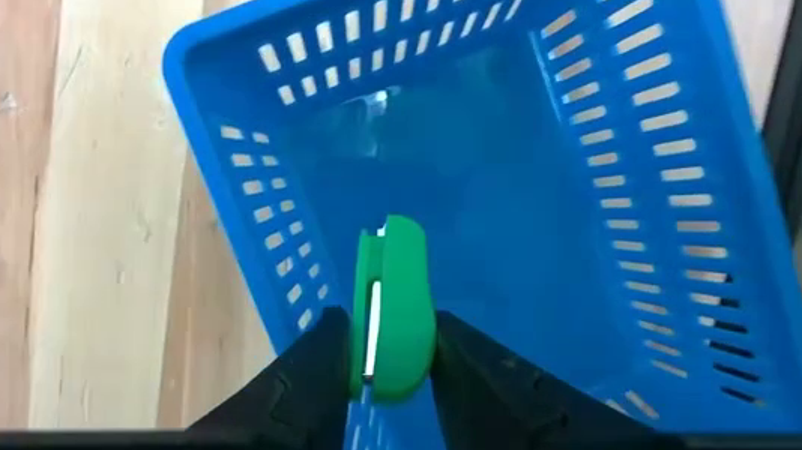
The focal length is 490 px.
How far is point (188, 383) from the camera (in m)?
0.165
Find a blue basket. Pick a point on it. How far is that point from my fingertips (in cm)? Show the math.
Where the fingertips would meet: at (390, 331), depth ≈ 11.0 cm
Blue basket: at (612, 197), depth ≈ 15.8 cm
Ahead = object depth − fingertip depth = 15.8 − 11.0 = 4.8 cm
Right of the fingertips ≈ 7.7 cm
Down from the fingertips ≈ -3.5 cm
Straight-line distance = √(ahead² + right² + down²) = √(4.8² + 7.7² + (-3.5)²) = 9.7 cm
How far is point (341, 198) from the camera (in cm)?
15.9
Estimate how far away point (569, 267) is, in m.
0.166
